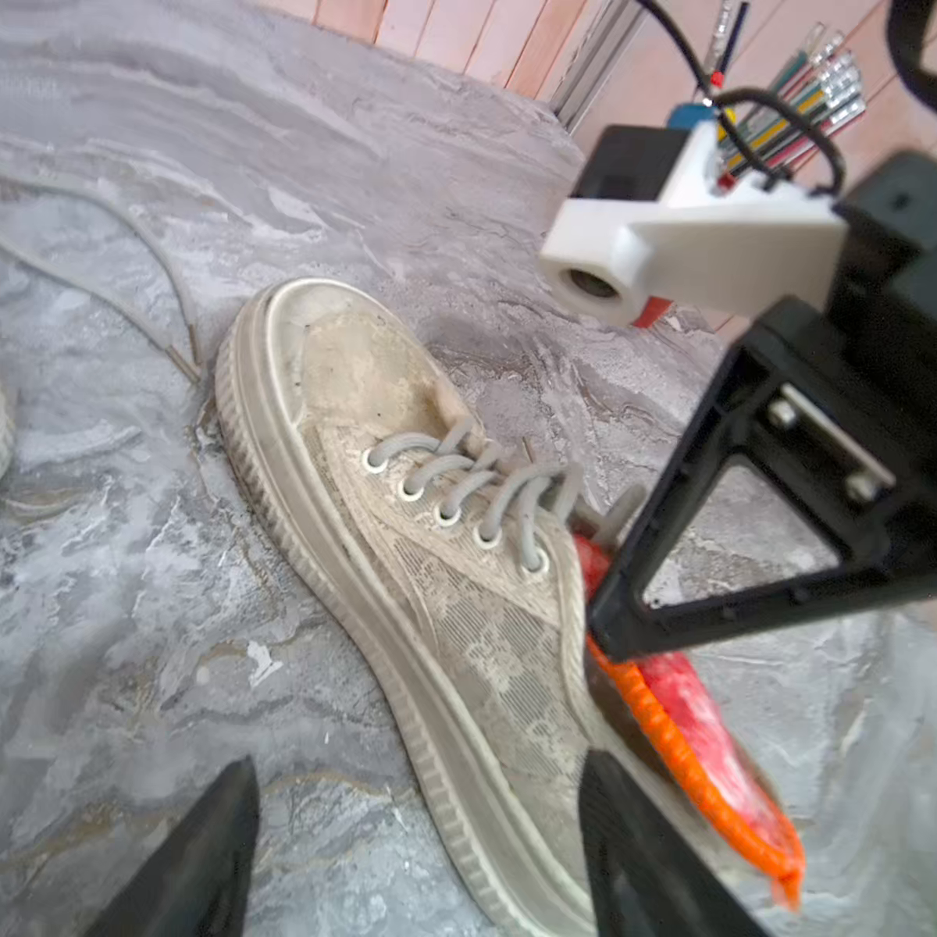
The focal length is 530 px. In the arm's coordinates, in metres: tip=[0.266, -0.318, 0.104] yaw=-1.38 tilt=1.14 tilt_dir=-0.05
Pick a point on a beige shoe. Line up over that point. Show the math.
Beige shoe: at (415, 529)
Spot straight below the gripper: (285, 815)
Error right in the picture: about 0.015 m
Error up in the picture: about 0.069 m
Picture right, in the arm's axes = (cos(yaw), sin(yaw)) = (cos(-1.38), sin(-1.38)) = (0.190, -0.982)
Picture up, in the arm's axes = (-sin(yaw), cos(yaw)) = (0.982, 0.190)
Move = error right * picture right + error up * picture up = 0.015 * (0.190, -0.982) + 0.069 * (0.982, 0.190) = (0.071, -0.002) m
Target = tip + move = (0.266, -0.318) + (0.071, -0.002) = (0.337, -0.320) m
Length of the move = sqrt(0.071^2 + (-0.002)^2) = 0.071 m
Lined up already (within 0.02 m)? 0.071 >= 0.02, so no
